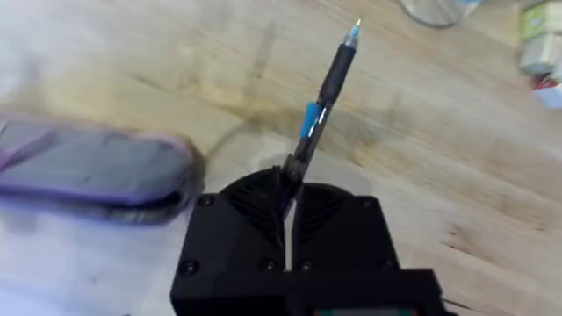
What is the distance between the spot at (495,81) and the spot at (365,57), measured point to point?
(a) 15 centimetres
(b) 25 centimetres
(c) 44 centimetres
(a)
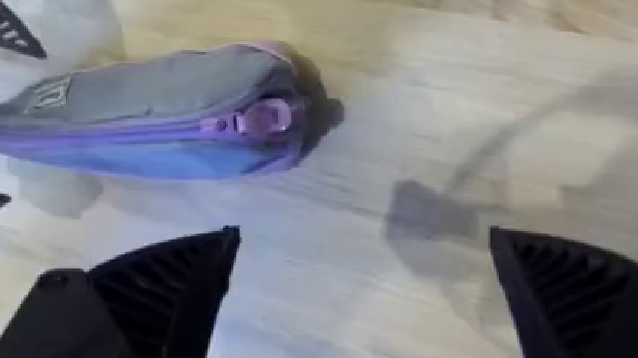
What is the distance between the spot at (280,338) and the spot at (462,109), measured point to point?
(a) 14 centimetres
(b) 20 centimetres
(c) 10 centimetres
(b)
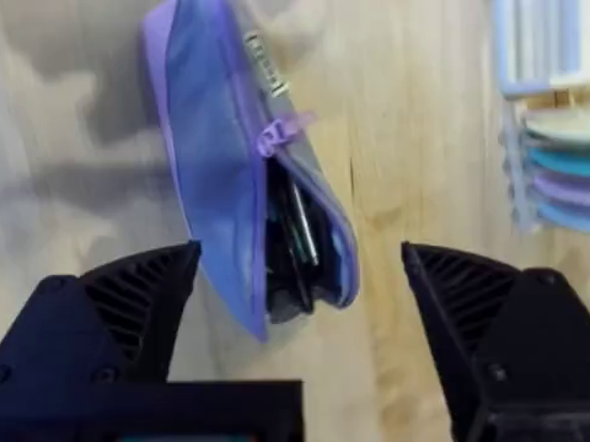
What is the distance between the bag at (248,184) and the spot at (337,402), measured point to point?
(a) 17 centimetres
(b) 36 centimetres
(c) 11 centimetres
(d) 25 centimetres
(d)
